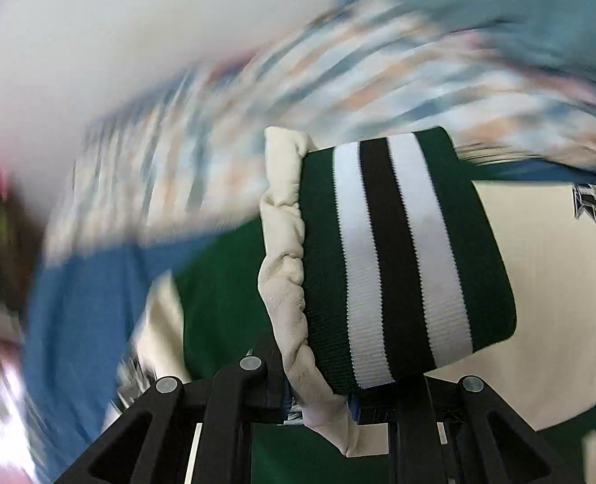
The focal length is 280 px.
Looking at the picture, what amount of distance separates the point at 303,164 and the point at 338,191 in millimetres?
19

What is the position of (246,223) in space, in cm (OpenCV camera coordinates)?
(-4.1, -1.4, 21.8)

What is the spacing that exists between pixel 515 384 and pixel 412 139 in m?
0.149

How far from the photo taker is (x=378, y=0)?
294mm

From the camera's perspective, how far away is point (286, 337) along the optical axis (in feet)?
0.239

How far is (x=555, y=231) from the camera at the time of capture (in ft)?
0.438

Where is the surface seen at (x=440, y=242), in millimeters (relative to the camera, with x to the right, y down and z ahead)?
(36, 0, 65)

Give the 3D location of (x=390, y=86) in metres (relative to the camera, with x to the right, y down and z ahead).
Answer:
(0.096, -0.167, 0.252)

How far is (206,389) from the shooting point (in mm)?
71

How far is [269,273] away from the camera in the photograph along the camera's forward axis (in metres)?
0.082

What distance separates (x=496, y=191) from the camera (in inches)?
6.43

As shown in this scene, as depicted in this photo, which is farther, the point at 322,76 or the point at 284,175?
the point at 322,76

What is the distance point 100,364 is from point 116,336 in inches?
1.54

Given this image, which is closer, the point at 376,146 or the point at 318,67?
the point at 376,146

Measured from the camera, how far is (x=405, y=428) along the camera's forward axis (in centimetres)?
5.0

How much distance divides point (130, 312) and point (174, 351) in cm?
8.3

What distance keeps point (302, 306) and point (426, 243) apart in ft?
0.121

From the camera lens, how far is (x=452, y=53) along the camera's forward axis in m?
0.234

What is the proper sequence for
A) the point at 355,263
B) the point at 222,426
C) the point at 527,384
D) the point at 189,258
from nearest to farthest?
1. the point at 222,426
2. the point at 355,263
3. the point at 527,384
4. the point at 189,258

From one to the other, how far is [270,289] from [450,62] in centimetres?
32.1

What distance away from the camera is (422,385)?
0.062 meters

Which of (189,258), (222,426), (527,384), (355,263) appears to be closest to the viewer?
(222,426)

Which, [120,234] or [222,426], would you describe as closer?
[222,426]
